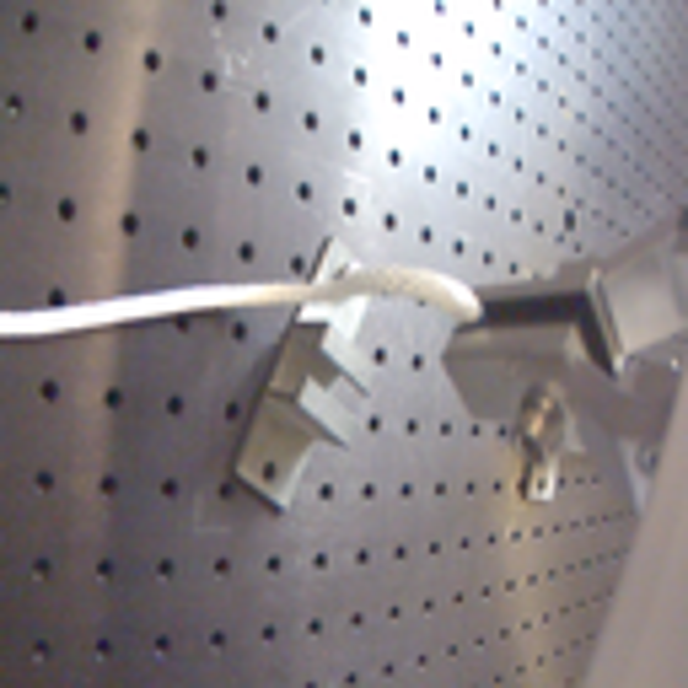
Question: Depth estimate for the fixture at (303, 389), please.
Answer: About 8.3 inches from the camera.

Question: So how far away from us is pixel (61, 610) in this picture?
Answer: Somewhere near 7.2 inches.

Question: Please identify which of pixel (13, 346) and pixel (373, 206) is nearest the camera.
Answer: Pixel (13, 346) sits closer.

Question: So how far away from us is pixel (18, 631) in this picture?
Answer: It's 6.8 inches away.

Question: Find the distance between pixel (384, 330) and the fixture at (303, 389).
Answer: It's about 2.8 inches.

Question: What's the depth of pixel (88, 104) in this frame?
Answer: Its depth is about 7.3 inches.

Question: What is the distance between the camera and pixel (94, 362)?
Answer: Estimated at 7.5 inches.

